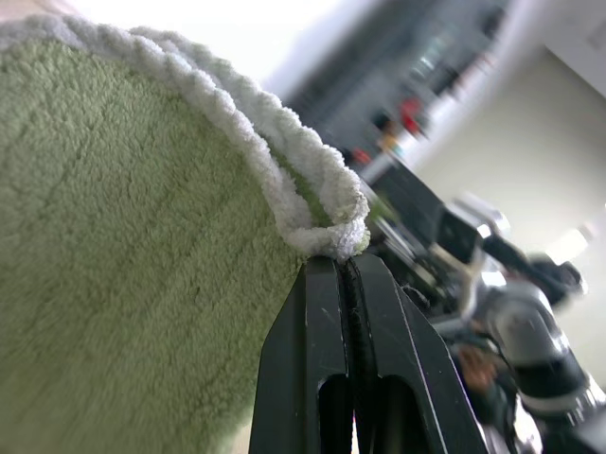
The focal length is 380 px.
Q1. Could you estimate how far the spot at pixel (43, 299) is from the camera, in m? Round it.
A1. 0.11

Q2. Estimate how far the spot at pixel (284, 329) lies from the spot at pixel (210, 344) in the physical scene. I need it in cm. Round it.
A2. 4

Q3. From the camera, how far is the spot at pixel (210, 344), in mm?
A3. 98

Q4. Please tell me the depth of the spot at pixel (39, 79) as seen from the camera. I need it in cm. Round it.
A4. 10

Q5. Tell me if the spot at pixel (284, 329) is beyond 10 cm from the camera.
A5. No.

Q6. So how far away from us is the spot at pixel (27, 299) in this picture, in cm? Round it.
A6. 11

